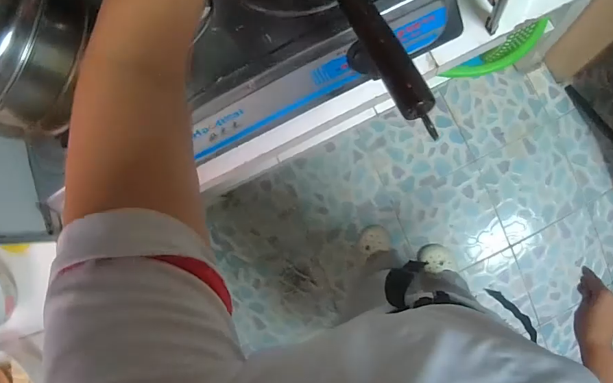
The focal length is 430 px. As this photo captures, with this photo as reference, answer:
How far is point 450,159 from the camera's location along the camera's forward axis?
1303 mm

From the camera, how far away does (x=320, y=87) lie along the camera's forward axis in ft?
1.81

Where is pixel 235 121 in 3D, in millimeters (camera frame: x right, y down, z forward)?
(-98, -96, 573)

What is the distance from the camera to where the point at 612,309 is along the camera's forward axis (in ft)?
1.39

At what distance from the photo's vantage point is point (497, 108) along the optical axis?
124.0 cm

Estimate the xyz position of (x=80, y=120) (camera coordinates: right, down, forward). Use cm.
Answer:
(-12.6, -3.7, 21.1)

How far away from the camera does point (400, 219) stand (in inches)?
53.55

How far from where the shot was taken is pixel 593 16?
821 millimetres

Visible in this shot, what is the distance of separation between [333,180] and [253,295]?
1.600ft

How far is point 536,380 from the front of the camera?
0.25 metres

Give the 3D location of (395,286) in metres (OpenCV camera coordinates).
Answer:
(0.106, 0.114, 0.491)

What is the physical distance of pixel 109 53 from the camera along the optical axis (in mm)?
219

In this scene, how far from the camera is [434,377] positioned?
23.1 centimetres
